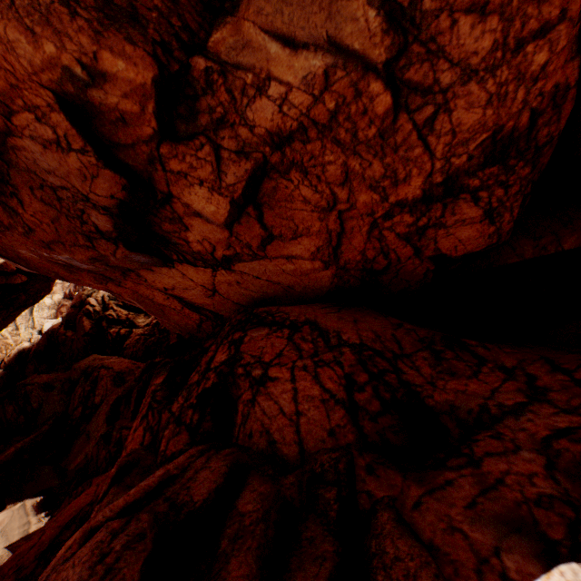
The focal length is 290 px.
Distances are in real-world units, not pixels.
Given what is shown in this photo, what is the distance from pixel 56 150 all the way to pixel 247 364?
6.30m

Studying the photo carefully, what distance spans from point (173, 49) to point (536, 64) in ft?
19.1

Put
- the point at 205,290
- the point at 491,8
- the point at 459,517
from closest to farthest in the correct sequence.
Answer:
the point at 459,517, the point at 491,8, the point at 205,290

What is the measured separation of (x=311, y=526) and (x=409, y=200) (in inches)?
234

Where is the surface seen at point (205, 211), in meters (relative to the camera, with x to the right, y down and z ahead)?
(-2.08, -1.95, 7.12)

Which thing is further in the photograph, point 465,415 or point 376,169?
point 376,169

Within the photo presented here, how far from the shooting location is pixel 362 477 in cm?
438

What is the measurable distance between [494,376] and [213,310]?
9.12 metres

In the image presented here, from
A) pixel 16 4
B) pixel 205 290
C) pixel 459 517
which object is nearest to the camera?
pixel 459 517

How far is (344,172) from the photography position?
5.86 m

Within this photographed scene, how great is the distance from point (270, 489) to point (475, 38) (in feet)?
23.6

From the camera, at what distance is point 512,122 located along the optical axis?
4777 millimetres

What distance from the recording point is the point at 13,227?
29.3 ft

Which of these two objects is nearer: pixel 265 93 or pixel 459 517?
pixel 459 517

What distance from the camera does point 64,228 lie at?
340 inches

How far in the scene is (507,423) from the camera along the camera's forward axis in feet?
13.9

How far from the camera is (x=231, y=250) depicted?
819 centimetres

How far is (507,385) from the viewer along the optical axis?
479cm

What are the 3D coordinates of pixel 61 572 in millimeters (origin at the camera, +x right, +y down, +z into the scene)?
(-2410, 2964, 3055)

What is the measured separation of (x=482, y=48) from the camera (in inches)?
169

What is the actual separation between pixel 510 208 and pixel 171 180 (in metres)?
7.34

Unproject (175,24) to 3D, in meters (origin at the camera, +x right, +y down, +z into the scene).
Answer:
(-2.03, -4.71, 5.13)

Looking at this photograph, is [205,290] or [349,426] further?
[205,290]
